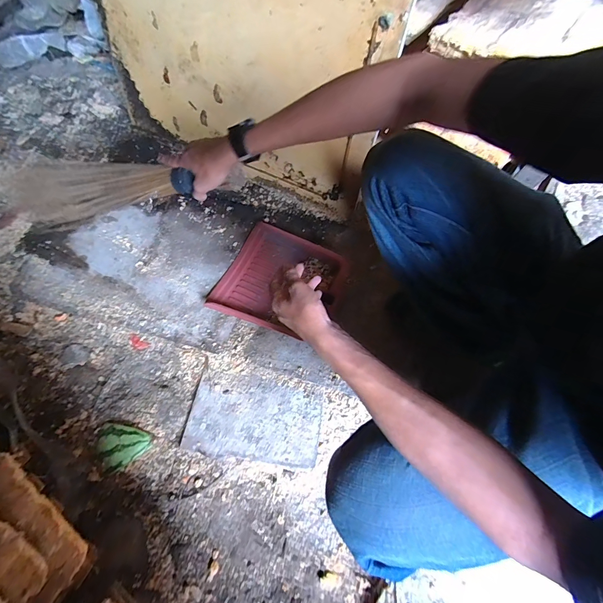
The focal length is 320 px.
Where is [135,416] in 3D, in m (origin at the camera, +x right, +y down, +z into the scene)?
(-0.347, 0.237, 0.670)

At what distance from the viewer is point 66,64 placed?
1.121 metres

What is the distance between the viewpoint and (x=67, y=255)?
2.736 feet

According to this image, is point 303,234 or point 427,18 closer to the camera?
point 427,18

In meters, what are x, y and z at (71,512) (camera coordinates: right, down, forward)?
(-0.417, 0.378, 0.585)

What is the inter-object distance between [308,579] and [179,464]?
307mm

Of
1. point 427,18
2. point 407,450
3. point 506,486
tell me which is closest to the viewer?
point 506,486

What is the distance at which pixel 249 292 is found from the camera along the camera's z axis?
77.8 cm

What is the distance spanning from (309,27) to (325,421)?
2.499ft

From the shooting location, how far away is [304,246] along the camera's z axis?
786mm

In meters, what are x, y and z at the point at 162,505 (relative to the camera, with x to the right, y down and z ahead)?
(-0.263, 0.381, 0.617)

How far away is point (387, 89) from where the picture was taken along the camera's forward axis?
0.332 m

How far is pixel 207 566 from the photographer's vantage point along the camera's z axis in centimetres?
60.4

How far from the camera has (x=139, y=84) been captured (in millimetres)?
860

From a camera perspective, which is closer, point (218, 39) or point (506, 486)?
point (506, 486)

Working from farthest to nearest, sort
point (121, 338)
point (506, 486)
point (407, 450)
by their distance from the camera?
point (121, 338), point (407, 450), point (506, 486)

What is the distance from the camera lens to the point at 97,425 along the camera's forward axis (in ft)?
2.156

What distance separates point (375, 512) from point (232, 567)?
18.04 inches

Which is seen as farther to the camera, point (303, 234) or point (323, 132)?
point (303, 234)

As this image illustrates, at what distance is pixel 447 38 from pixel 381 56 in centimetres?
10.5

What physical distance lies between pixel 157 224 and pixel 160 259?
0.379 feet

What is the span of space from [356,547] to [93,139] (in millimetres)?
1281

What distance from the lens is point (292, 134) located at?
40.1cm
